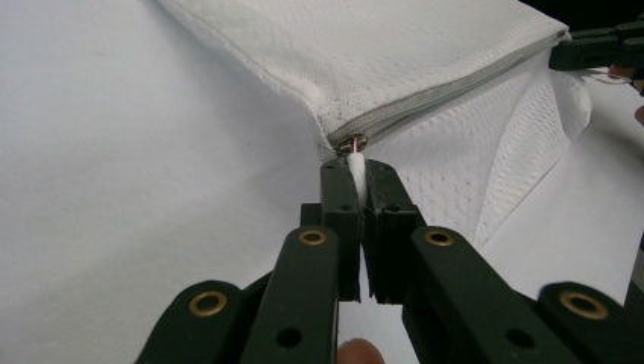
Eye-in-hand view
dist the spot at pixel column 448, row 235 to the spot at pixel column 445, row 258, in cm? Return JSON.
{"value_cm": 0.9}

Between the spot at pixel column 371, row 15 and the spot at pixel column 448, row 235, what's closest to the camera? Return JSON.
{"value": "spot at pixel column 448, row 235"}

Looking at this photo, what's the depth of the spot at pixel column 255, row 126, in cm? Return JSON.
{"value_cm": 17.8}

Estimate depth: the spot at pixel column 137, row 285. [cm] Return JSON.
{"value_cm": 11.8}

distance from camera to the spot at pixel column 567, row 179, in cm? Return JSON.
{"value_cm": 25.3}

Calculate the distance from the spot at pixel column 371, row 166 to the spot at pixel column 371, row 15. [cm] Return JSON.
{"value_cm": 22.7}

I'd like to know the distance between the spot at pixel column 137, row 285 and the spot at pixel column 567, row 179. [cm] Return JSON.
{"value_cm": 29.2}

